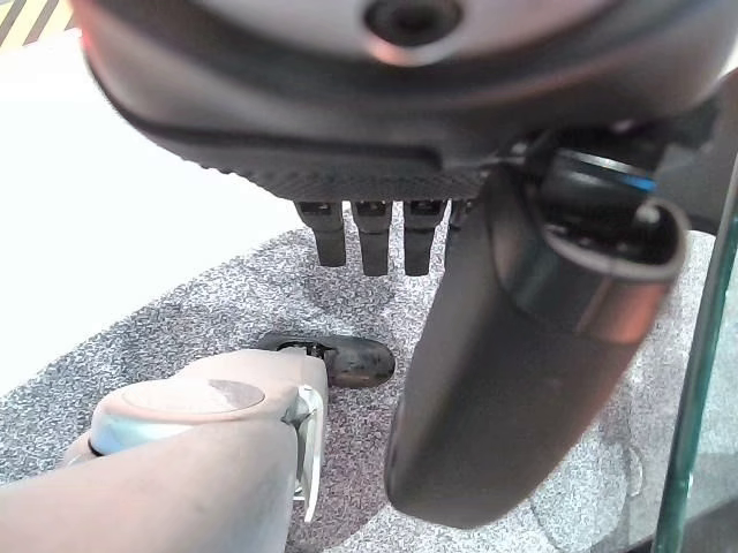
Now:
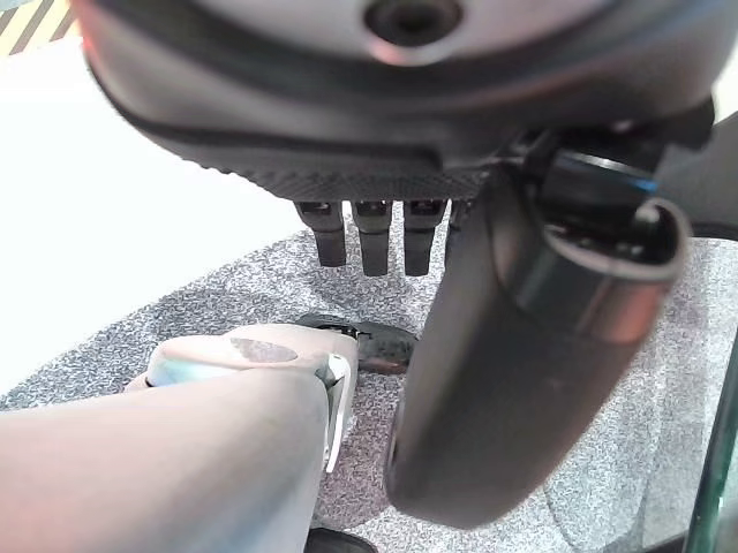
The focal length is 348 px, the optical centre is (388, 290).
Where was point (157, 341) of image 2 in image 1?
[110, 371]
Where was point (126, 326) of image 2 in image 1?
[77, 357]
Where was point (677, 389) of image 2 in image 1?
[654, 382]
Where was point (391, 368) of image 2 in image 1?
[363, 381]
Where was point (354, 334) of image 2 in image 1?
[323, 355]
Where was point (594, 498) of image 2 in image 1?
[578, 498]
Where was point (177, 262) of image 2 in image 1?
[128, 285]
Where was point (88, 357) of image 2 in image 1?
[38, 393]
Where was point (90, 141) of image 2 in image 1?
[29, 163]
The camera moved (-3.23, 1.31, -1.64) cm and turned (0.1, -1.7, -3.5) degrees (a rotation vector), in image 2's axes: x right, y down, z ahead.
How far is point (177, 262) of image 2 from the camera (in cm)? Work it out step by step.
Match in image 1: (128, 285)
Lens distortion: small
With the camera's turn undone = (128, 285) rotated by (-0.1, 1.7, 3.5) degrees = (145, 270)
Disparity in x = 145 - 177 = -32 px
Pixels from centre = 145 - 388 = -243 px
Depth = (focal length * move right - pixels from centre * move ahead) / disparity = (348 * (-3.23) - (-243) * (-1.64)) / (-32) = (-1124.04 - 398.52) / (-32) = -1522.56 / (-32) = 47.6 cm
